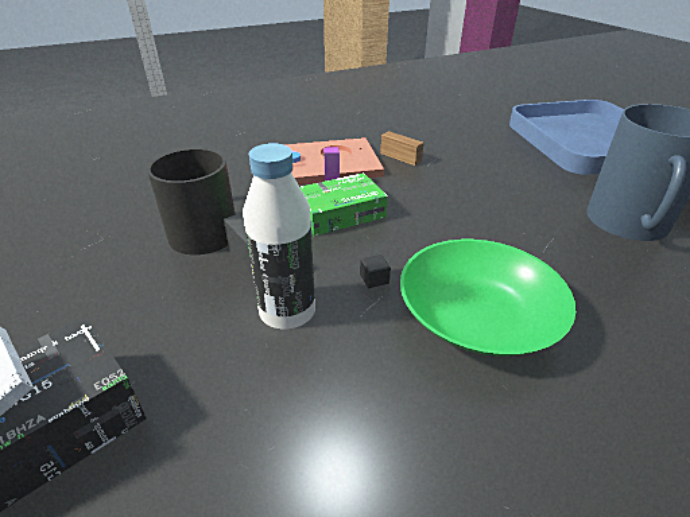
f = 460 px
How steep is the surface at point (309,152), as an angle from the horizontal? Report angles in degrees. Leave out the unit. 0
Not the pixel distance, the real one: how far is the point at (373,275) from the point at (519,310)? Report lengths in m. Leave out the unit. 0.133
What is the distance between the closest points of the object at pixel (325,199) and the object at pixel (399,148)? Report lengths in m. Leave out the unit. 0.107
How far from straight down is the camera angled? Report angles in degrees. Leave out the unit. 52
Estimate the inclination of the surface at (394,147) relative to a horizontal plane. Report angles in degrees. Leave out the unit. 89
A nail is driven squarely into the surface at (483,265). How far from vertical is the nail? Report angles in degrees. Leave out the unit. 40
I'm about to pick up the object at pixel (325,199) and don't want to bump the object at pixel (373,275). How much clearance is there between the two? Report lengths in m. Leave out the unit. 0.081
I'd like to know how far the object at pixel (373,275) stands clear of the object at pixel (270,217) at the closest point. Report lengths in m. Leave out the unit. 0.053
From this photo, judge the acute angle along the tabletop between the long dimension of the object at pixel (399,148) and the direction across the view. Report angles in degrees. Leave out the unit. 41
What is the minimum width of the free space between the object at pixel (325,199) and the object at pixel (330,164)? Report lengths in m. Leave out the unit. 0.025
